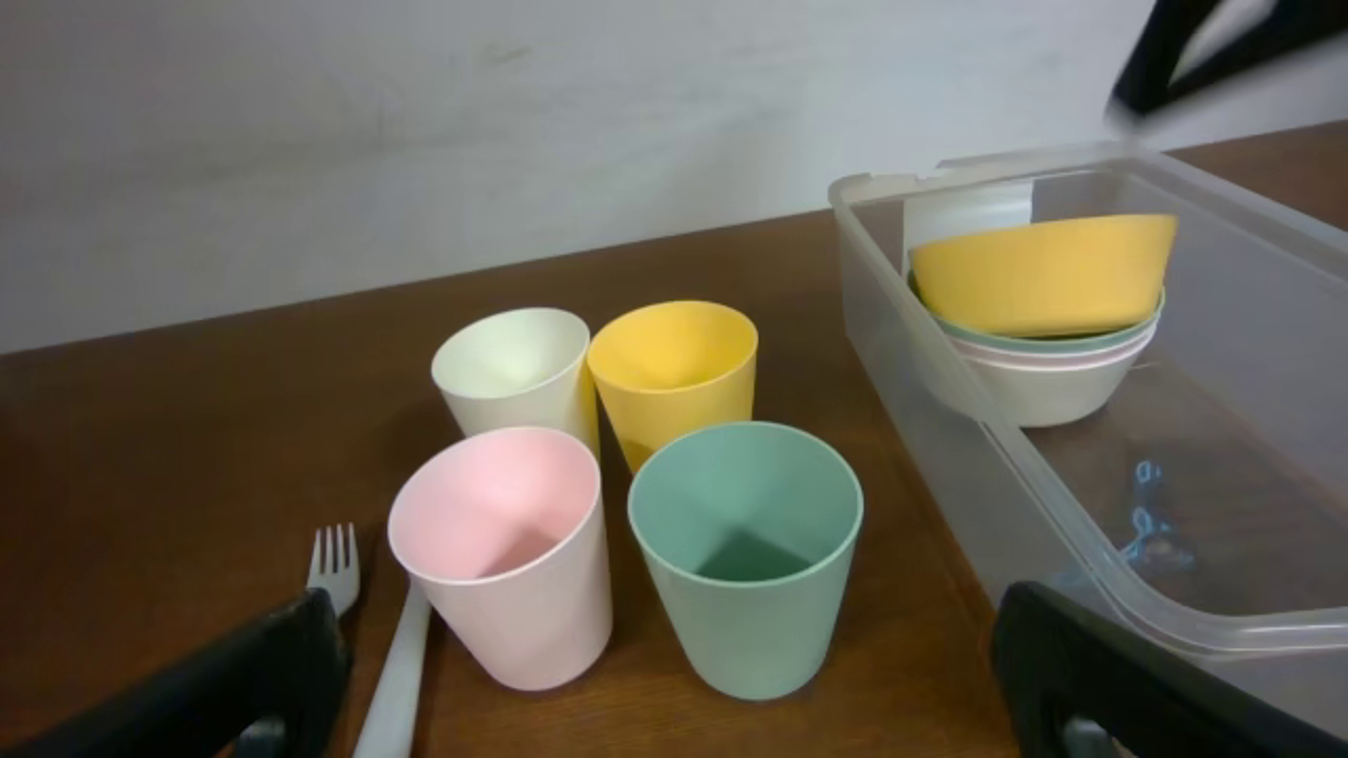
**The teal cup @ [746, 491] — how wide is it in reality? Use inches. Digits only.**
2.8

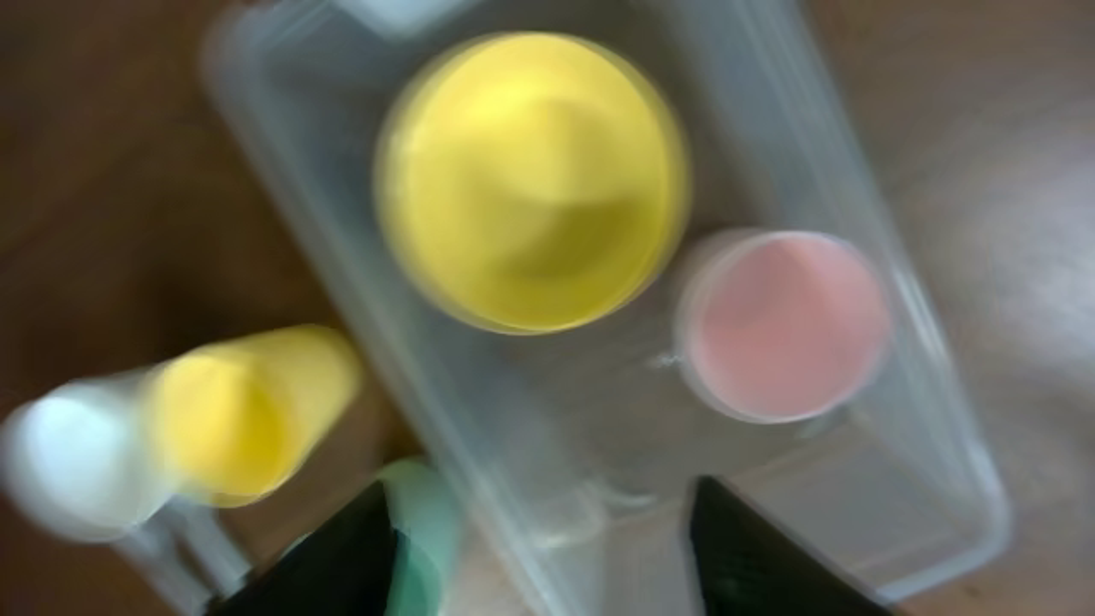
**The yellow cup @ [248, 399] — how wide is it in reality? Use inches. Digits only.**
2.8

